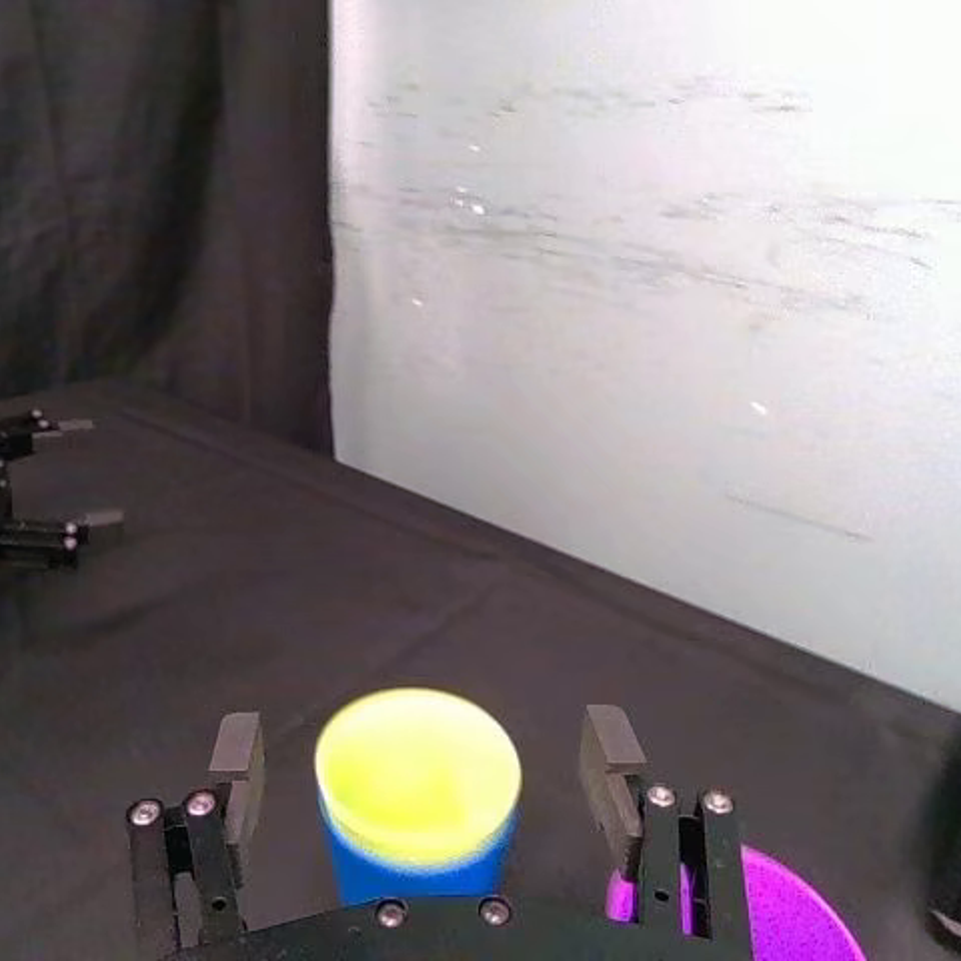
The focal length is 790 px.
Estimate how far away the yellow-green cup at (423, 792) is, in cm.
24.0
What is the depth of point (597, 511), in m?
0.829
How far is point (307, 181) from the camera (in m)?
0.855
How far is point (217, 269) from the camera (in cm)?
90.6
